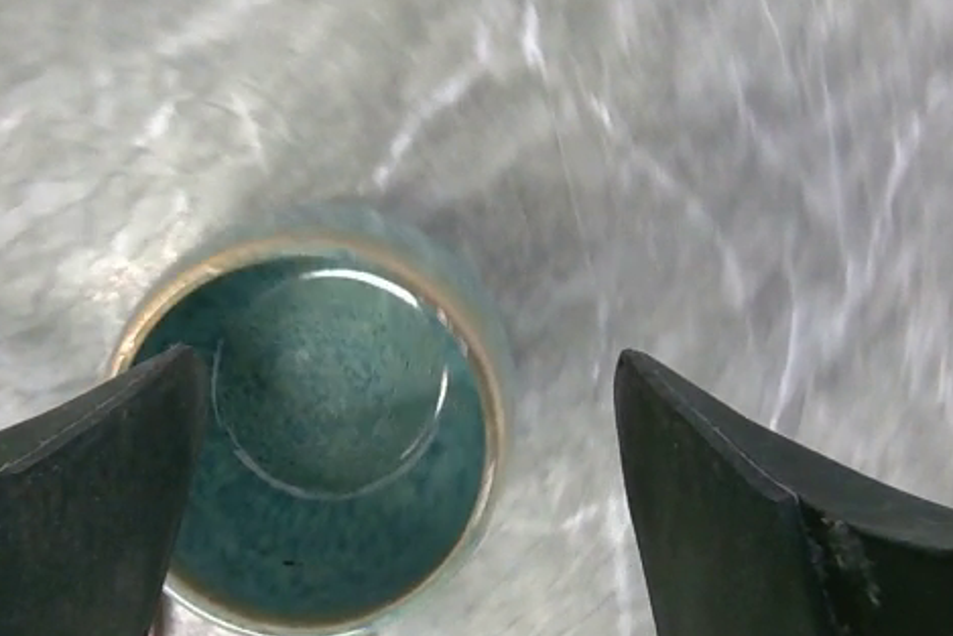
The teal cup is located 6 cm from the end effector's fingertips.
